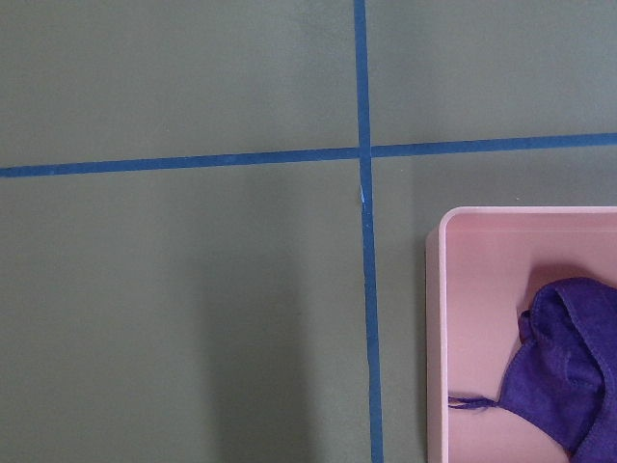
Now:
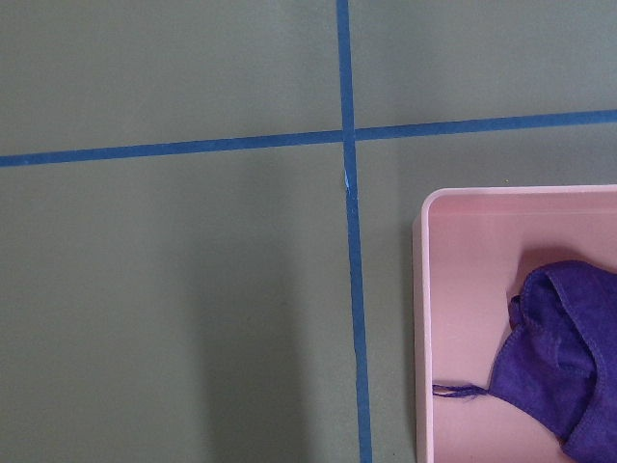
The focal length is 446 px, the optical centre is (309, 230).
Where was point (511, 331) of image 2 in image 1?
[521, 345]
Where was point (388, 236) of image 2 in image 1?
[402, 251]
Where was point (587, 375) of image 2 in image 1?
[595, 389]
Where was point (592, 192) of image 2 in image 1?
[602, 213]
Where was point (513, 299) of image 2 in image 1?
[523, 314]
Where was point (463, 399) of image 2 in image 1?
[473, 411]
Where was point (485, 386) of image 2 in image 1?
[495, 398]
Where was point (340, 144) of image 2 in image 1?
[357, 160]
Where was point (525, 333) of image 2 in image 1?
[535, 347]
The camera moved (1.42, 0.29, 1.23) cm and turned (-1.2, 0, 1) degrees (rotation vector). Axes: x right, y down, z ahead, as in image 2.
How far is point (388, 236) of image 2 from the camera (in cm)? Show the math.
In image 1: (402, 251)
Lens distortion: small
Corrected for the turn = (402, 251) rotated by (1.2, 0, -1) degrees = (402, 240)
Disparity in x = 402 - 388 = 14 px
Pixels from centre = 402 - 309 = 93 px
Depth = (focal length · move right - pixels from centre · move ahead) / disparity = (446 · 1.42 - 93 · 1.23) / 14 = (633.32 - 114.39) / 14 = 518.93 / 14 = 37.1 cm
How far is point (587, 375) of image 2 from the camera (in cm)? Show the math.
In image 1: (595, 389)
Lens distortion: small
Corrected for the turn = (595, 389) rotated by (1.2, 0, -1) degrees = (596, 374)
Disparity in x = 596 - 587 = 9 px, too small to triangulate
Estimated depth ≈ 31.6 cm
